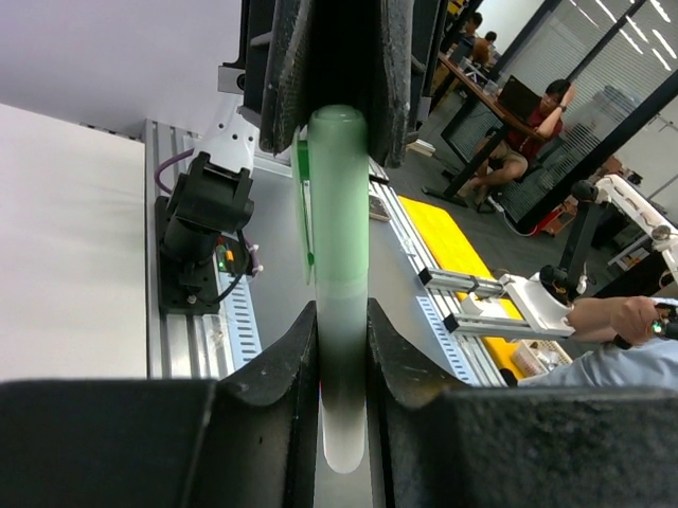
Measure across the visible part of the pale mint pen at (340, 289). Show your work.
Real span ≈ 1.3 cm
Edges: (315, 290), (366, 288)
Span in the image = √((366 - 315)² + (290 - 288)²) = 51 px
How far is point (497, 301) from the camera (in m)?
0.95
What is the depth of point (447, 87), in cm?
423.4
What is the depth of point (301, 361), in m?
0.09
